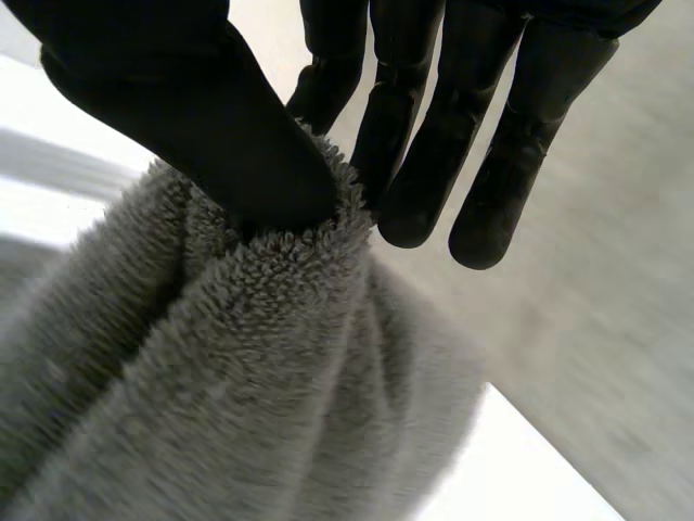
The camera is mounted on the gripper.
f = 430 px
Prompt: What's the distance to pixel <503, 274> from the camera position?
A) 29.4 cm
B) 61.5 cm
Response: B) 61.5 cm

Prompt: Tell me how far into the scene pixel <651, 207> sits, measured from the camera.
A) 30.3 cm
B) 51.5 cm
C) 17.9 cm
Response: B) 51.5 cm

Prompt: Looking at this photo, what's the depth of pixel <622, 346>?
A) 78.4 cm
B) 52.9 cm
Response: B) 52.9 cm

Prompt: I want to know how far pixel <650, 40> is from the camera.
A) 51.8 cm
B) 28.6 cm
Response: A) 51.8 cm

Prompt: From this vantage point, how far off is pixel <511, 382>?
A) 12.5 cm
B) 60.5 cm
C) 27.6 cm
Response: B) 60.5 cm

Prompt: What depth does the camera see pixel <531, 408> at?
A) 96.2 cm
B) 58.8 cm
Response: B) 58.8 cm

